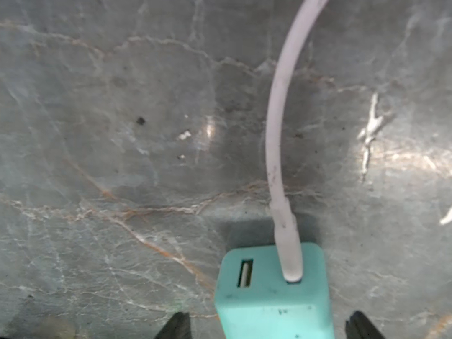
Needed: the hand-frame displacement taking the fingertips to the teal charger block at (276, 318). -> Right by 0.3 centimetres, up by 0.1 centimetres, back by 0.0 centimetres
